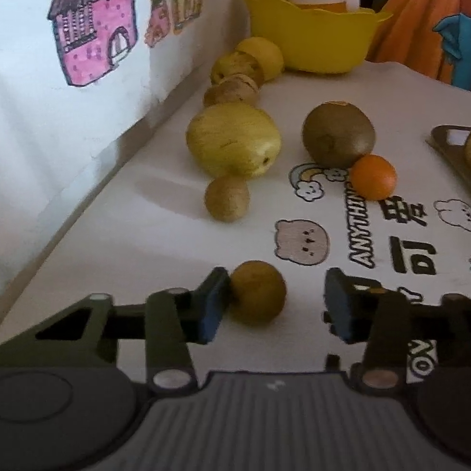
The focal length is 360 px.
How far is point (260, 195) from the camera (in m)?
0.239
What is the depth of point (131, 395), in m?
0.051
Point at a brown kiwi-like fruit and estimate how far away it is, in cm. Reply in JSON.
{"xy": [338, 135], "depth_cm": 24.9}
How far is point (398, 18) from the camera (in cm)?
73.1
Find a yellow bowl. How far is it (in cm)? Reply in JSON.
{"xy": [317, 41], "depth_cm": 41.7}
